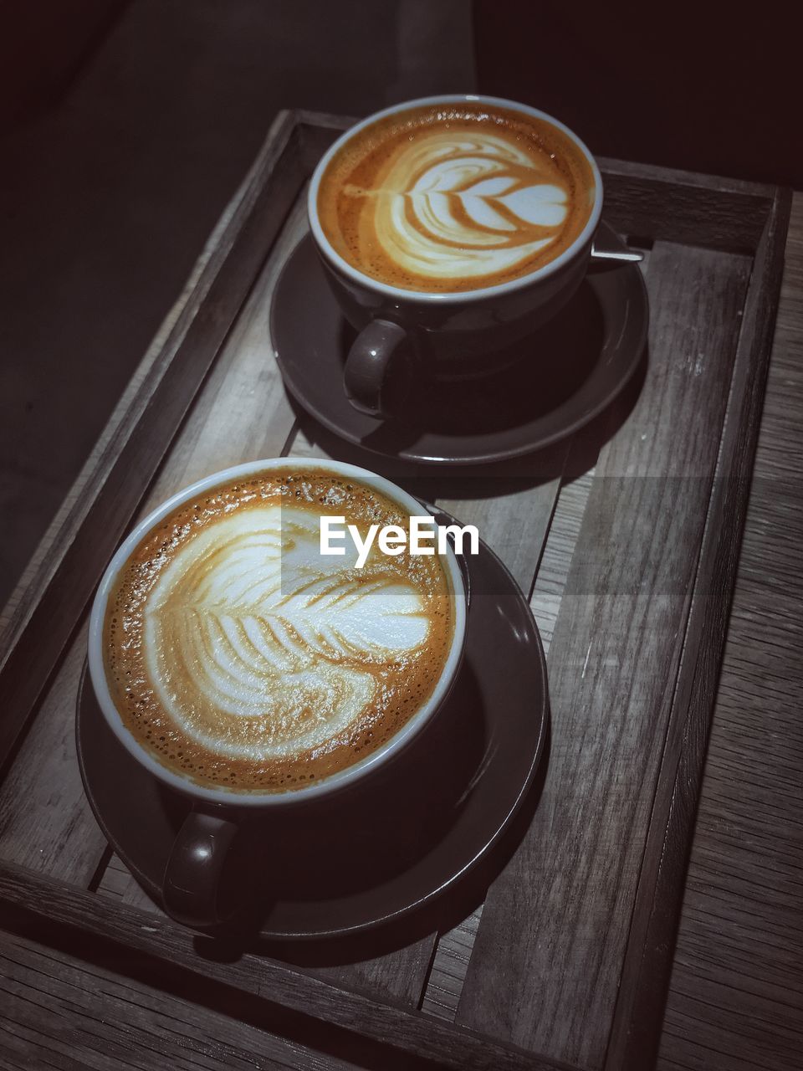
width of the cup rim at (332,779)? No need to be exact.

Maybe 0.10 m.

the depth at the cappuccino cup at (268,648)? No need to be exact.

0.39 m or so.

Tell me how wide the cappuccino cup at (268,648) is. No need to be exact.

Somewhere near 0.10 m.

